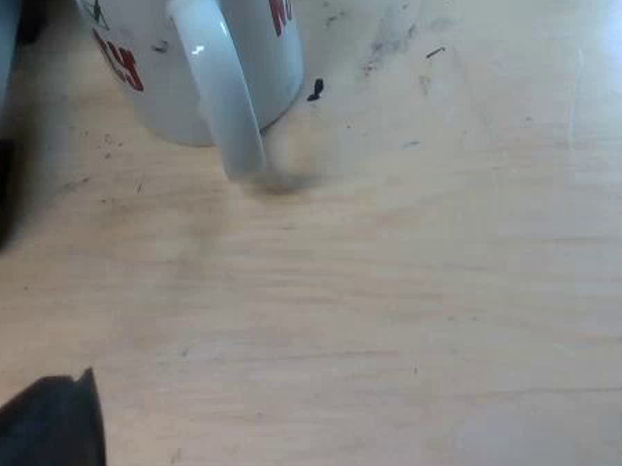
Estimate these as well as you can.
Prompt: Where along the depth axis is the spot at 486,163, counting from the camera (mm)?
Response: 341

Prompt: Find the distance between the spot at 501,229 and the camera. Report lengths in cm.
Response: 32.2

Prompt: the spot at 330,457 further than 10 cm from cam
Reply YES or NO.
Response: YES.

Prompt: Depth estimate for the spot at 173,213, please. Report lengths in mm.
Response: 349

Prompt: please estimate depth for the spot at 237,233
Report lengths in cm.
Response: 33.9

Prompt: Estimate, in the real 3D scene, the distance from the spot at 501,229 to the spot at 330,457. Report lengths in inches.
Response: 4.3

